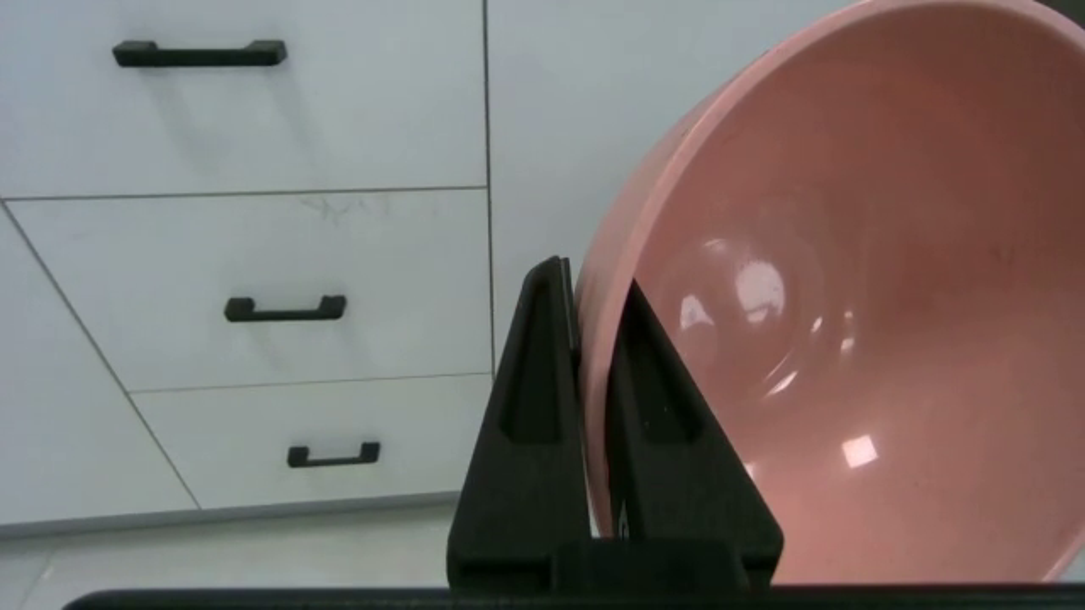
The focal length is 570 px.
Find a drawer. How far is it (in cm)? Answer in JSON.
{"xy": [153, 260], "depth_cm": 47.8}
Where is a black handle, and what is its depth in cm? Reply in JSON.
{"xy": [138, 53], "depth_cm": 36.3}
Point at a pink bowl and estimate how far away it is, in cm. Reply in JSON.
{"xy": [841, 229], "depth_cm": 16.6}
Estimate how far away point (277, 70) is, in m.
0.392
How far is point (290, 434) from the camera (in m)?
0.626
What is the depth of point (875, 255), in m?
0.168
